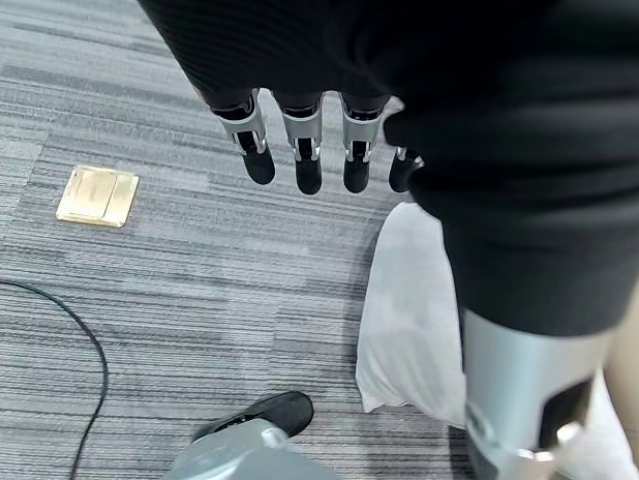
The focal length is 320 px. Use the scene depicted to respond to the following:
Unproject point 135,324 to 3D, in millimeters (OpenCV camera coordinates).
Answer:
(-299, 138, 530)

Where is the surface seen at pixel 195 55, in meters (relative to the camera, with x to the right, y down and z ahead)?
(-0.032, -0.047, 0.088)

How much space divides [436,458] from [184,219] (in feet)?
2.012

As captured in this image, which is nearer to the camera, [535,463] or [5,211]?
[535,463]

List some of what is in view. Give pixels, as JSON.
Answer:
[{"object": "small tan floor plate", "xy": [97, 195]}]

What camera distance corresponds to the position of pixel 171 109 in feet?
2.270

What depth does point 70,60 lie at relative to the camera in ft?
2.258

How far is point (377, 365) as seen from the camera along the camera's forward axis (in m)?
0.483

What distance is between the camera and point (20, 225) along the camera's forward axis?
554mm

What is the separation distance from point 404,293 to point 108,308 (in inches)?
18.74

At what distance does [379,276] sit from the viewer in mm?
533

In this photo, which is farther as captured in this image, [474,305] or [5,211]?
[5,211]

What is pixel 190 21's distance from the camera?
0.076 meters

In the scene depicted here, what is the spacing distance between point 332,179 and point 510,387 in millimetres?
651

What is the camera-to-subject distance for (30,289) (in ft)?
1.707

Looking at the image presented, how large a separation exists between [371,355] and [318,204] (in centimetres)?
32.0

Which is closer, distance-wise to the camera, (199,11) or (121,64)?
(199,11)

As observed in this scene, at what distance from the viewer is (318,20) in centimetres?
6.7
